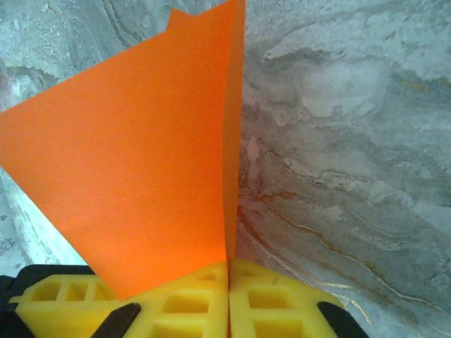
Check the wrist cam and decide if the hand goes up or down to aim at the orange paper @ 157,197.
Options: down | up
up
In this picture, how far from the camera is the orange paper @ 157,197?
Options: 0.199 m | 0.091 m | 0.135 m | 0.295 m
0.091 m
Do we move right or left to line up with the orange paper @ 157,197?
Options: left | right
left
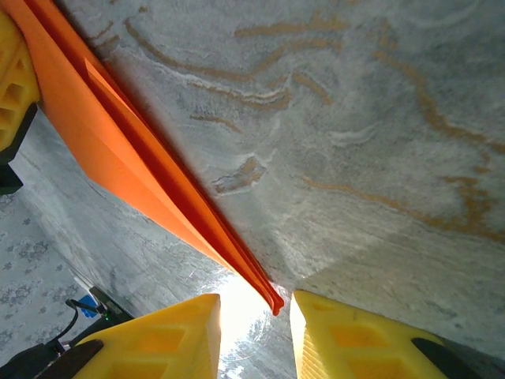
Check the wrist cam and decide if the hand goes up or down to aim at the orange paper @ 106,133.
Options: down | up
up
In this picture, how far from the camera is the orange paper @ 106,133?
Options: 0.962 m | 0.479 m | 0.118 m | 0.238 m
0.118 m
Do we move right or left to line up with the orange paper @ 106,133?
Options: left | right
left
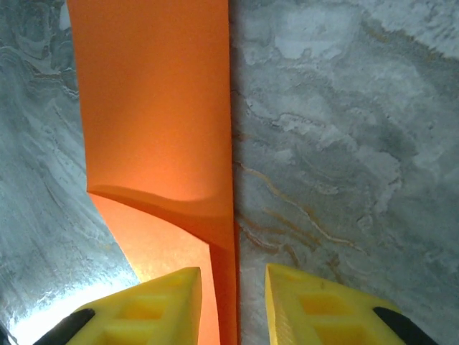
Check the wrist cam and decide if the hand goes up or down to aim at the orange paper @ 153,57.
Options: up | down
up
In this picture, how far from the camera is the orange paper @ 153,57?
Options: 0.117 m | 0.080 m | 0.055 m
0.117 m
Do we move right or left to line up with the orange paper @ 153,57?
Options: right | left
left
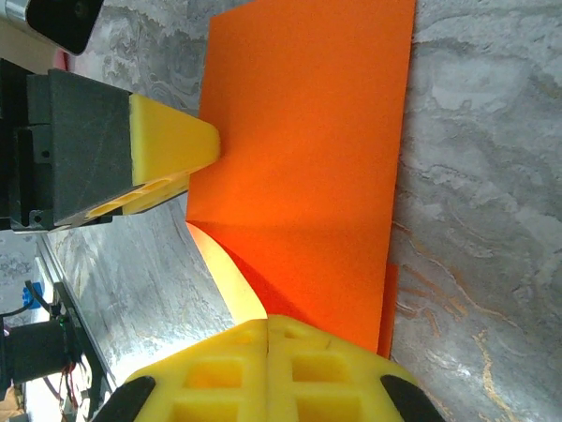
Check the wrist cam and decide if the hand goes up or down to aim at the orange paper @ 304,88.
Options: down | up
up
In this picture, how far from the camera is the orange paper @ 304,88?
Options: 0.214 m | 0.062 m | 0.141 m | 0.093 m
0.141 m
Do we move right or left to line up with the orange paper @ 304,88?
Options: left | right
right
